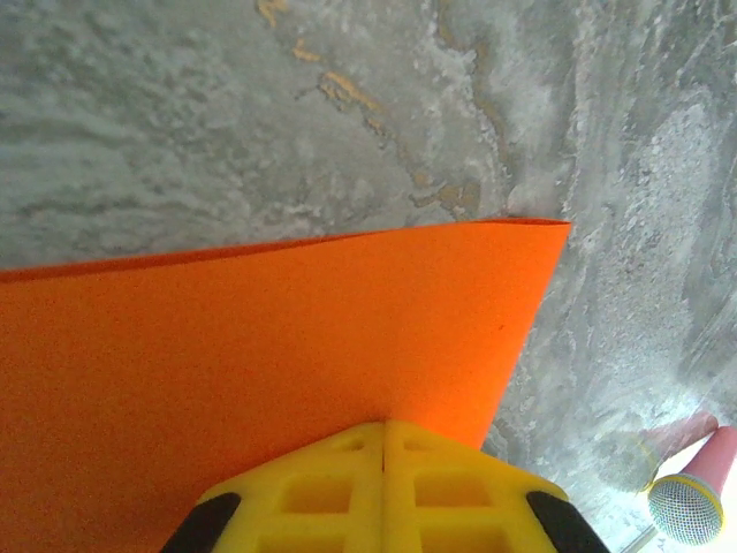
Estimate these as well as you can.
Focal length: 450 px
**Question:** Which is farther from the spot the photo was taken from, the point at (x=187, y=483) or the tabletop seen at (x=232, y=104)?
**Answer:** The point at (x=187, y=483).

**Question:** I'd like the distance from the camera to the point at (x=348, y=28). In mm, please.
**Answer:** 50 mm.

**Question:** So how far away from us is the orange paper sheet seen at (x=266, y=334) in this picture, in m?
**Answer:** 0.062 m.

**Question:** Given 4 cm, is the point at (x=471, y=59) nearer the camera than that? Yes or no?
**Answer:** No.

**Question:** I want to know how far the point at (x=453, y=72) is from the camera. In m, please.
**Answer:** 0.061 m.

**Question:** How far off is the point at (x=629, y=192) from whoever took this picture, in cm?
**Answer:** 10.6 cm.

